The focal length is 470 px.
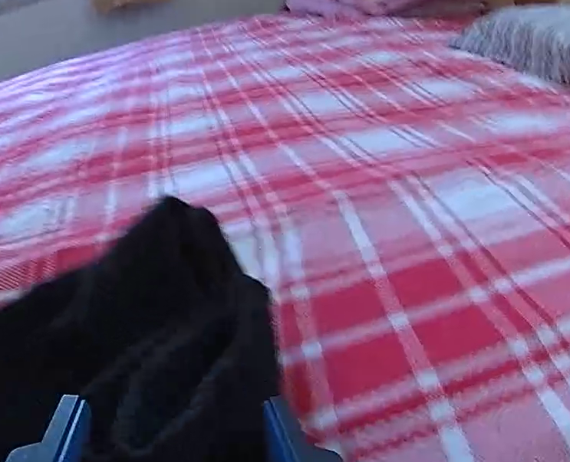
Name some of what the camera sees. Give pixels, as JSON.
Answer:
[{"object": "pants", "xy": [166, 370]}]

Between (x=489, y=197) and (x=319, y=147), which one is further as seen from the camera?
(x=319, y=147)

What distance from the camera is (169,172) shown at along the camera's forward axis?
1.428ft

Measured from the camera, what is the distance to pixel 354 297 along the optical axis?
8.57 inches

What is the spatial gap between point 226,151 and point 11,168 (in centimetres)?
29.1

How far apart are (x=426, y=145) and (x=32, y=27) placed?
7.408 ft

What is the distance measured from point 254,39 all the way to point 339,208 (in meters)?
0.850

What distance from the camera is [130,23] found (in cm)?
207.6

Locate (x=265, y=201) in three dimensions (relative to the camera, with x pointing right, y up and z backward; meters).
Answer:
(-0.013, 0.020, -0.330)

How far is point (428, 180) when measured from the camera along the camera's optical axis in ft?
1.033

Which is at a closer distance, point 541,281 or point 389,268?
point 541,281

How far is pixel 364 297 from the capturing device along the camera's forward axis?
216 millimetres

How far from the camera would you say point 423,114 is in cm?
49.6

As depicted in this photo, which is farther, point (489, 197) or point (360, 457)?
point (489, 197)

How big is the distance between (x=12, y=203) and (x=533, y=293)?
46.5 centimetres

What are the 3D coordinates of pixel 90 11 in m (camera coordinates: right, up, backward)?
(-0.880, 1.110, -2.001)

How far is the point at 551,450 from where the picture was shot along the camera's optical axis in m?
0.123

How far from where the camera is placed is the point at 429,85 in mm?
591
